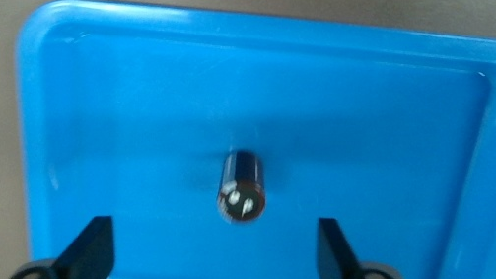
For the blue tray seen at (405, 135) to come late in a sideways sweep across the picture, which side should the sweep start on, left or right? left
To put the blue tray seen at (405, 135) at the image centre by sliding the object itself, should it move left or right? left
